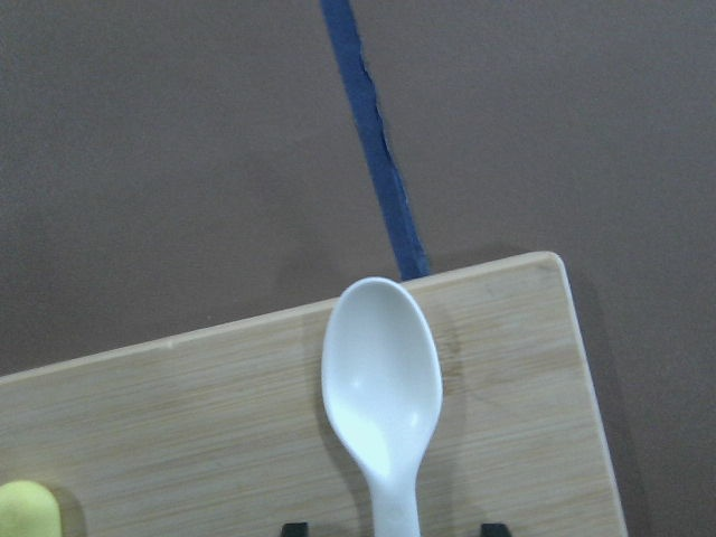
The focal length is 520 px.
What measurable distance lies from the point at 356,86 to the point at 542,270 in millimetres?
84

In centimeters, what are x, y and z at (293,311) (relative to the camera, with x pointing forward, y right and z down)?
(15.6, -1.9, 1.2)

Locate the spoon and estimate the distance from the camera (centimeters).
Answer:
[380, 386], 14.6 centimeters

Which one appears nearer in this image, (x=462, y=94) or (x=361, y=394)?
(x=361, y=394)

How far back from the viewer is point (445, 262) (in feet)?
0.559

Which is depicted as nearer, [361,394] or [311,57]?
[361,394]

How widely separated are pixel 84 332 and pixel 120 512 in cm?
5.8

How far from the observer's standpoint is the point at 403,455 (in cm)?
14.2

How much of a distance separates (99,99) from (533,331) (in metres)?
0.158

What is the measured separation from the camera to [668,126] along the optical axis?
0.170 meters

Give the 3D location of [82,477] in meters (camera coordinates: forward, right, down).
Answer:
(0.155, -0.082, 0.061)

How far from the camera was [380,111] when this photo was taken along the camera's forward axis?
0.171 m

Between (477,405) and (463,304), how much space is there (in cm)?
3.0

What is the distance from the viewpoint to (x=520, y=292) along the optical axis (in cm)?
15.4

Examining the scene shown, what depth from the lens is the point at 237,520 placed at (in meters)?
0.154

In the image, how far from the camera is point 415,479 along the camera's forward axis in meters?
0.153

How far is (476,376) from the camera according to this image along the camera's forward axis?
15.3 centimetres
